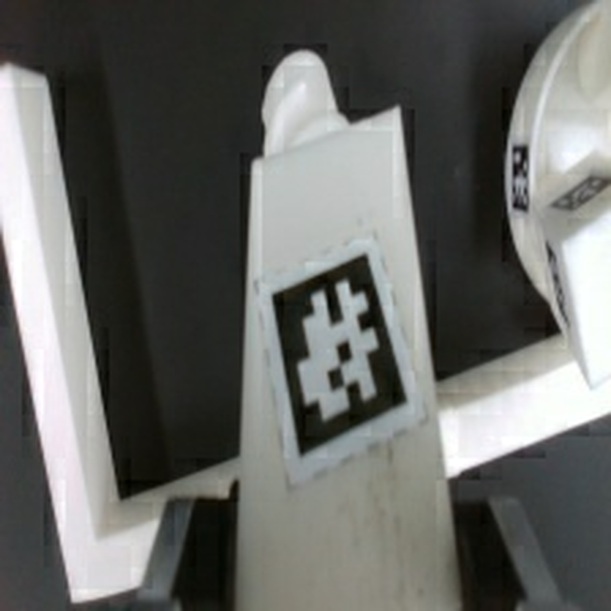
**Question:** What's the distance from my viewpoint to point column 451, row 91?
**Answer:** 24.4 centimetres

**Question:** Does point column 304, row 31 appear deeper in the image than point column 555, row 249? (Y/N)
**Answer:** Y

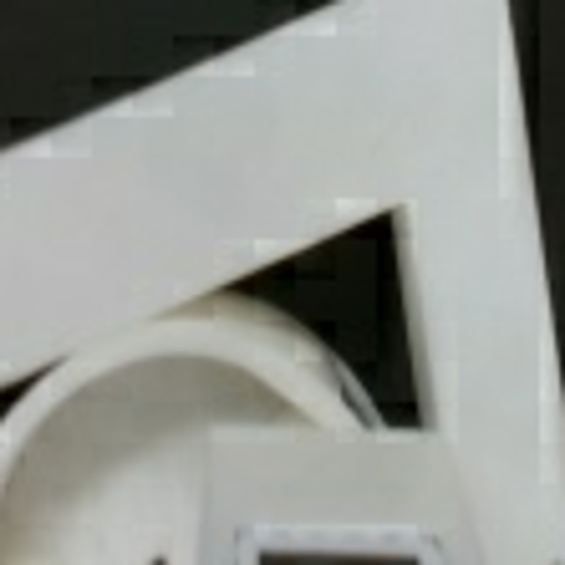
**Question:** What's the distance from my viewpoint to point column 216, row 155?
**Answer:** 12.9 centimetres

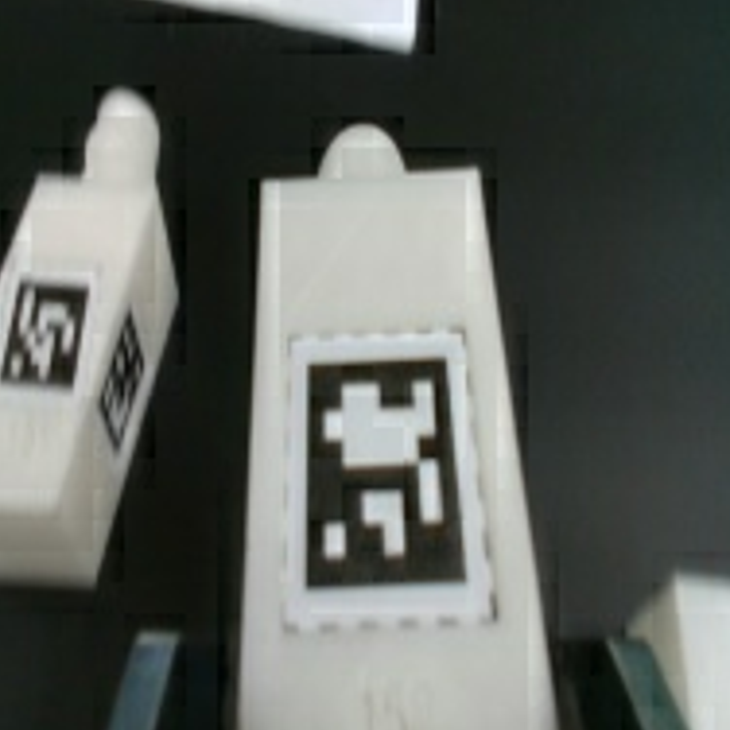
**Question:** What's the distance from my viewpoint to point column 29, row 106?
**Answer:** 23.4 centimetres

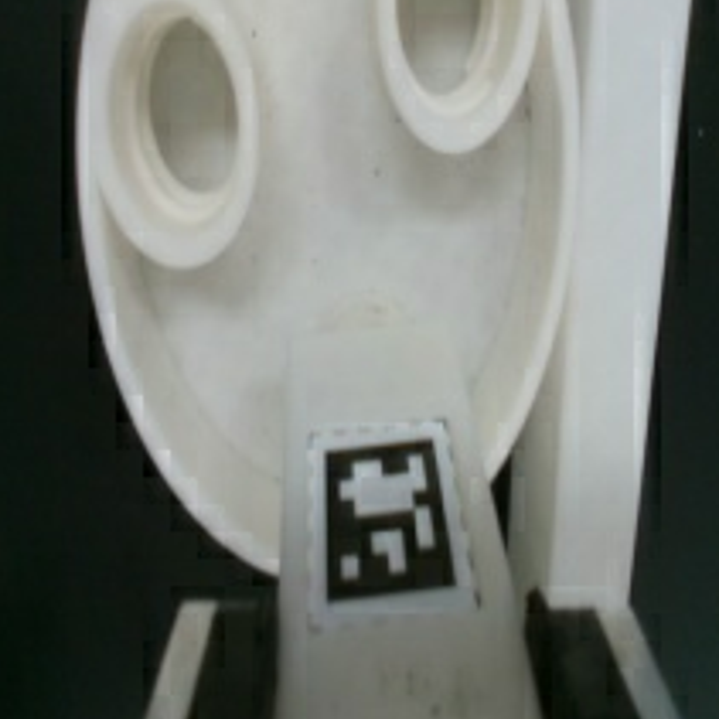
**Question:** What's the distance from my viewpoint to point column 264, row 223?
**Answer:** 13.4 centimetres

